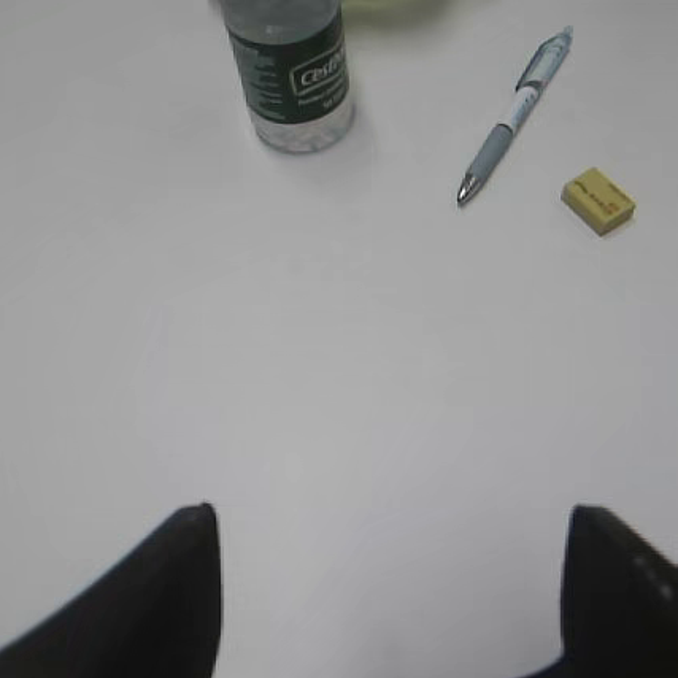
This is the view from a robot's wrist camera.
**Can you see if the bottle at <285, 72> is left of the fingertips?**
yep

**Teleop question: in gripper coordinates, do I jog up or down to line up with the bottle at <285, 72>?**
up

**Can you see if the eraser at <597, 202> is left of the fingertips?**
nope

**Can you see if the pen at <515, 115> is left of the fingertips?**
nope

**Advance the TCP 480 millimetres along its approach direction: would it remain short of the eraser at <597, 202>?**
nope

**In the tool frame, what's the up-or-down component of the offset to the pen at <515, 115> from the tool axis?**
up: 43 millimetres

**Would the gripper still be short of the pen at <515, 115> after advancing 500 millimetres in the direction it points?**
nope

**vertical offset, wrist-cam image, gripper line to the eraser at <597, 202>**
up: 3 millimetres

